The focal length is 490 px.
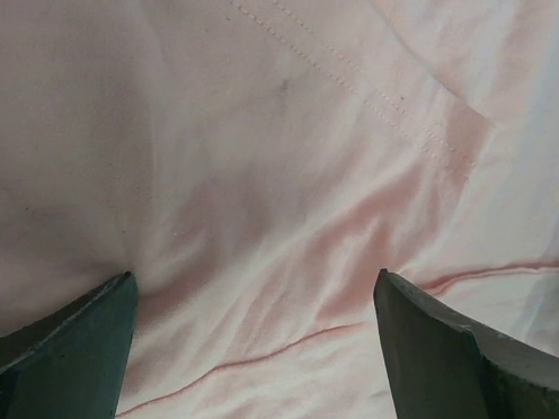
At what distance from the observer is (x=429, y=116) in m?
0.204

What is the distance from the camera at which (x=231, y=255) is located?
0.167 m

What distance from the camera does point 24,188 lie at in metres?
0.119

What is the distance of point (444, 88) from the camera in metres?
0.202

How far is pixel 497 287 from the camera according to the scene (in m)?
0.306

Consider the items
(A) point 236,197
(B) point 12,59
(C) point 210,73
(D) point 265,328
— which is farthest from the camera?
(D) point 265,328

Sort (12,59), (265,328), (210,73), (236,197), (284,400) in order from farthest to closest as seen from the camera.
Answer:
(284,400) > (265,328) > (236,197) > (210,73) > (12,59)

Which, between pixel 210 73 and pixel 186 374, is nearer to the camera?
pixel 210 73

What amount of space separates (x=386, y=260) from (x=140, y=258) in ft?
0.391

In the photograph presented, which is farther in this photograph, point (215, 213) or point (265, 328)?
point (265, 328)

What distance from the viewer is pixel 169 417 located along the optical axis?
17.8cm

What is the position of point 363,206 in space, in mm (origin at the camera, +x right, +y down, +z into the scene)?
(34, -1, 199)

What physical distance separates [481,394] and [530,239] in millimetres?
261

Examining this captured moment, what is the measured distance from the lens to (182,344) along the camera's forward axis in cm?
16.8

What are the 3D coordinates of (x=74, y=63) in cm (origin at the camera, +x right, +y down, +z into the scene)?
(-4.9, -3.5, 11.6)

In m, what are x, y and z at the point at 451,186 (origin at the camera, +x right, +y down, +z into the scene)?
(0.080, -0.011, 0.233)

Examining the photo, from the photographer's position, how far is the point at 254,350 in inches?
7.60

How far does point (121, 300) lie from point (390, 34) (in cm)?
12.6

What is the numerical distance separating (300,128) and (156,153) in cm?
5.1

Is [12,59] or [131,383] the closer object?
[12,59]

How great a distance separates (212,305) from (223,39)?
88 mm

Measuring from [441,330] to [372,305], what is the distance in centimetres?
13.4

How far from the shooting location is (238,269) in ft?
0.564
